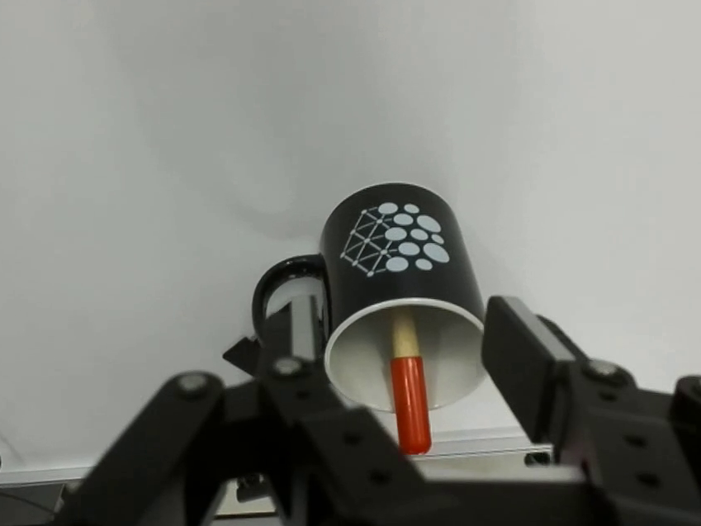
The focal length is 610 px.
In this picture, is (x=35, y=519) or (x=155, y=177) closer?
(x=155, y=177)

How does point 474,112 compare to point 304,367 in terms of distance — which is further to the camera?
point 474,112

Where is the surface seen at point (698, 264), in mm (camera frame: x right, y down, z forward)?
(212, 1, 395)

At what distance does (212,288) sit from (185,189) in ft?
0.254

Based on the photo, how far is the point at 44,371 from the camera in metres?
0.441

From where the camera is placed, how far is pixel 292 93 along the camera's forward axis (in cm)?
31.1

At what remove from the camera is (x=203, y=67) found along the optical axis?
0.299m

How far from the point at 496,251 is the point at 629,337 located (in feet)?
0.414

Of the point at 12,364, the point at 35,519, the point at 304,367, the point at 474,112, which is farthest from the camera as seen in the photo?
the point at 35,519

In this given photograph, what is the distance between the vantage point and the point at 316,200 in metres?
0.353

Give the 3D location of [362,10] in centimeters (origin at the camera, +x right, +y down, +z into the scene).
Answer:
(0.5, -11.9, 28.7)

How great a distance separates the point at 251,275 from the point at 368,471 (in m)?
0.306

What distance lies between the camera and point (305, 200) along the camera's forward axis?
1.158 feet

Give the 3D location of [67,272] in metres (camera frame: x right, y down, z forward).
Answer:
(-0.186, 0.006, 0.381)

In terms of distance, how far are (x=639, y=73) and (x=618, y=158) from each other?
4.8 cm

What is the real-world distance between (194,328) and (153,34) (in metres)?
0.204

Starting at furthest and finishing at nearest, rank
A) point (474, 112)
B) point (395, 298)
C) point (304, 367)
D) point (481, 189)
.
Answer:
point (481, 189) → point (474, 112) → point (395, 298) → point (304, 367)

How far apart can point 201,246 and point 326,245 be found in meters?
0.087

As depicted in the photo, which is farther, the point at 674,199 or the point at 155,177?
the point at 674,199

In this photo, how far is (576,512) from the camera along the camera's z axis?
0.093 m

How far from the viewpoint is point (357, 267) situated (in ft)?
0.948

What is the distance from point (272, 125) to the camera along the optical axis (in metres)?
0.321

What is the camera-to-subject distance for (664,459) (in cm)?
9.7
